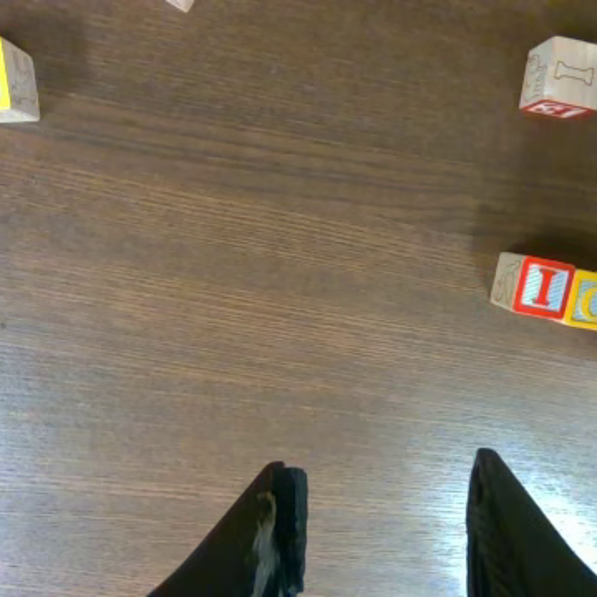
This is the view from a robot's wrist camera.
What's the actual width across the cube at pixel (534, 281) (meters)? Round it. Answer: I'd estimate 0.04 meters.
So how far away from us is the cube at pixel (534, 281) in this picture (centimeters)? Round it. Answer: Somewhere near 28 centimeters.
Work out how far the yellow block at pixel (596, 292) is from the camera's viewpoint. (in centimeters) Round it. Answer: 28 centimeters or so.
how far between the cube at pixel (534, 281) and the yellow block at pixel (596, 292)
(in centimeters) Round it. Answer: approx 4 centimeters
